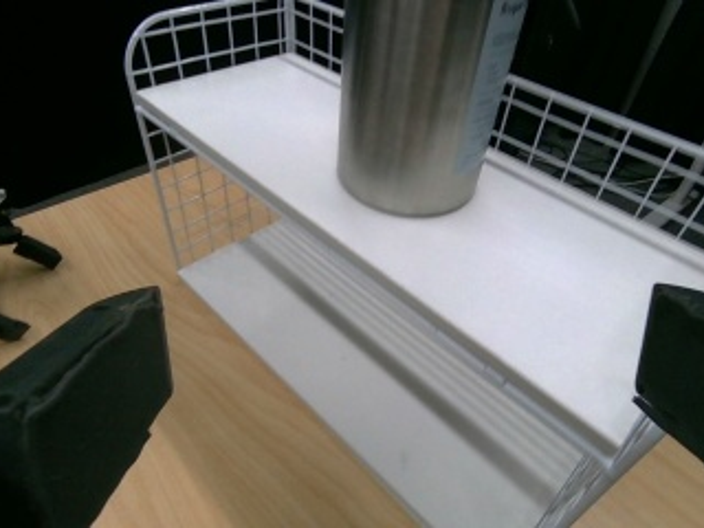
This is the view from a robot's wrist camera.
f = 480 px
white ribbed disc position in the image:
no white ribbed disc in this image
closest to lens, the tumbler or the point at (159,104):
tumbler
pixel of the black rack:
black rack not visible
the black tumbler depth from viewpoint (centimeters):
not visible
